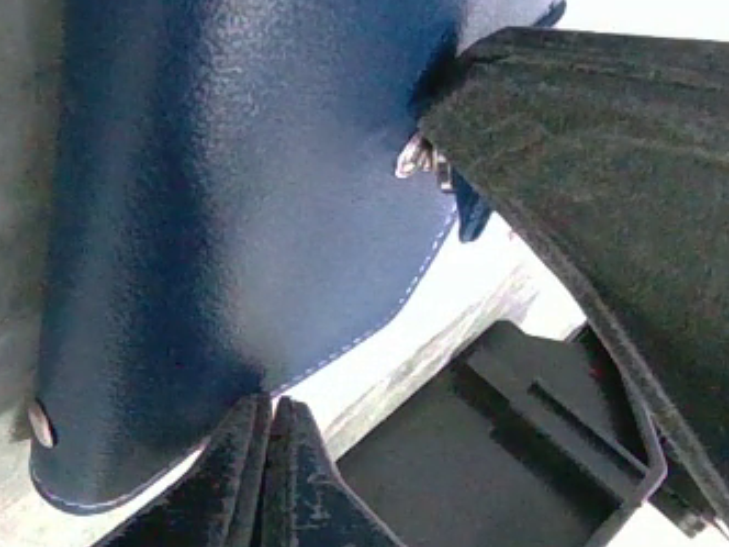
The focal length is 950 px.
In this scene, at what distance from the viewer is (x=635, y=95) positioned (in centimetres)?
10.0

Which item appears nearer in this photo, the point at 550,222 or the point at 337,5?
the point at 337,5

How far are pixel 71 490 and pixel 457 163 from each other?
0.071 m

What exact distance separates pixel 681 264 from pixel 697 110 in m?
0.019

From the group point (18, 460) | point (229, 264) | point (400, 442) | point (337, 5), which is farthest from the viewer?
point (400, 442)

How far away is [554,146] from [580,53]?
0.034 ft

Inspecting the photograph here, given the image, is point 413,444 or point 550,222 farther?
point 413,444

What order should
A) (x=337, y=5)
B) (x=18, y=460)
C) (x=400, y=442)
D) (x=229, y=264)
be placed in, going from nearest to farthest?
(x=337, y=5)
(x=229, y=264)
(x=18, y=460)
(x=400, y=442)

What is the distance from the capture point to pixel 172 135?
0.087 meters

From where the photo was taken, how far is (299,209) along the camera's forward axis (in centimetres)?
11.2

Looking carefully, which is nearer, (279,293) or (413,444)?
(279,293)

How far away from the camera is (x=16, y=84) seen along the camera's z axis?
8.8 centimetres

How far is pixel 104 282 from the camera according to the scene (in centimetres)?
10.2

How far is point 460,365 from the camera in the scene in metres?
0.332

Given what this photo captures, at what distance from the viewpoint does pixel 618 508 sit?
31.1 cm

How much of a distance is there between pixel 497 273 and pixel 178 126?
22.3cm

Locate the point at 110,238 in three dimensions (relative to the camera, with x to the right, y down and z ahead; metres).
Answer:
(-0.026, -0.004, 0.097)

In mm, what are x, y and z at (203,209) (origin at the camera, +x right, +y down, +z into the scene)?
(-17, -6, 97)

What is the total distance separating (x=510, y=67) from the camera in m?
0.105

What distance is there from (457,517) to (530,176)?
20.9cm

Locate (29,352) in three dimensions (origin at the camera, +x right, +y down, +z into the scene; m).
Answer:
(-0.044, 0.010, 0.121)

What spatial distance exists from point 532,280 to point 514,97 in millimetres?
255

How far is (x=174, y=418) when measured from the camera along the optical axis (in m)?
0.128
